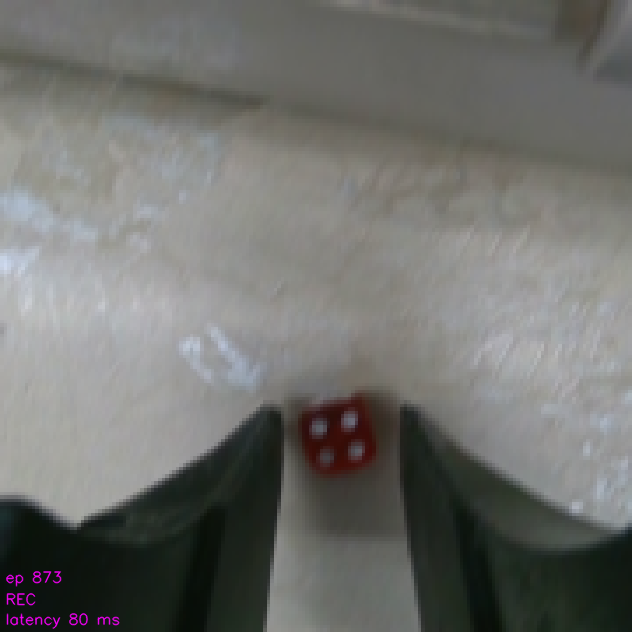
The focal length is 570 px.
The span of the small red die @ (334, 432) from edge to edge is 2 cm.
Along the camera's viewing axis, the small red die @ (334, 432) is 15 cm out.
